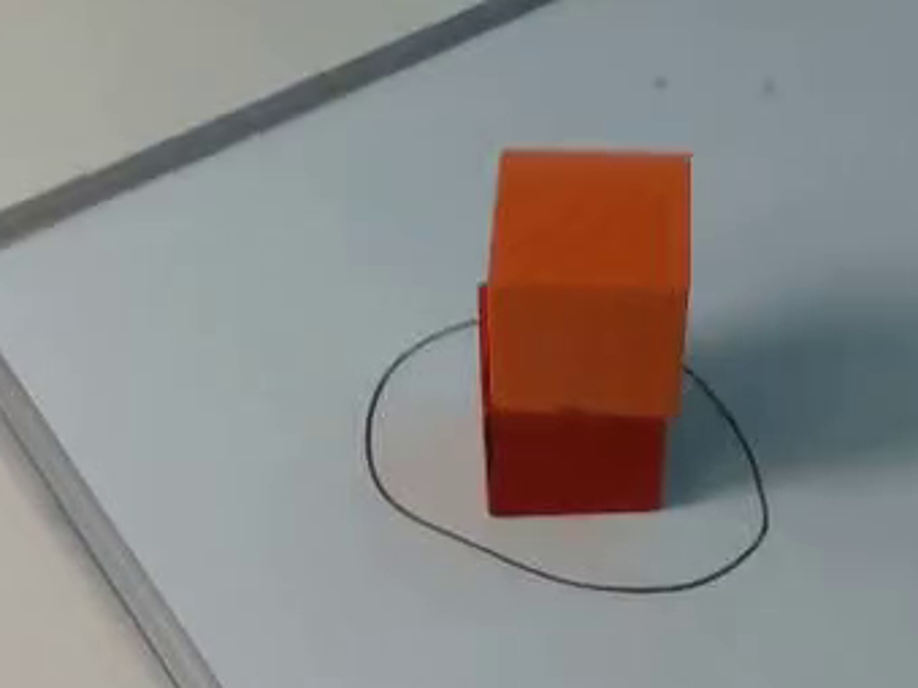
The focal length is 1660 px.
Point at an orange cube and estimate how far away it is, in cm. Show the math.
Location: (591, 228)
Endpoints: (582, 409), (594, 152)
Size in the image = √((594 - 582)² + (409 - 152)²) = 257 px
Real size ≈ 6.6 cm
Distance from the camera = focal length × real size / size in the image = 1660 × 6.6 / 257 = 42.6 cm
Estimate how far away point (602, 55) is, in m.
0.623
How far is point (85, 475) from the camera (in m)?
0.508
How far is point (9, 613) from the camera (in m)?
0.479
